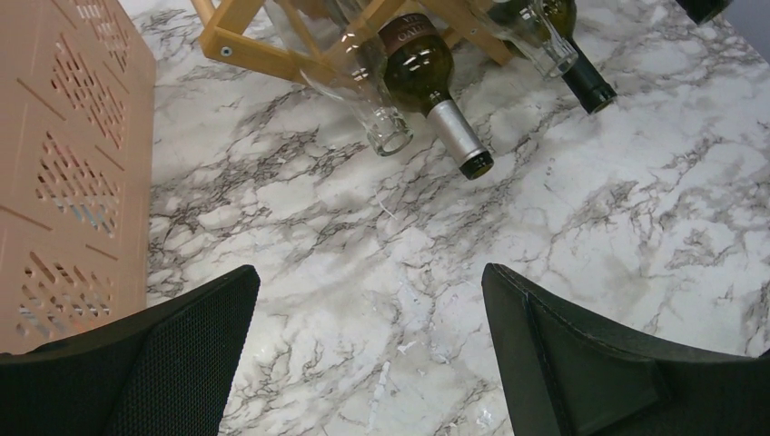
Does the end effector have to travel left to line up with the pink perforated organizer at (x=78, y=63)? yes
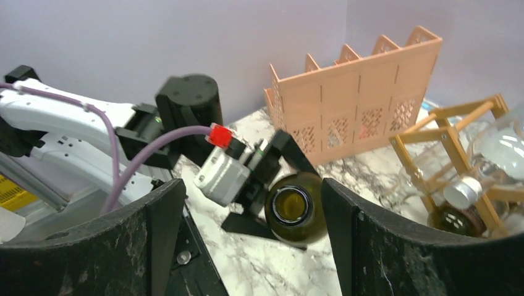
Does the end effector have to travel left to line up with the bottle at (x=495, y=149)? no
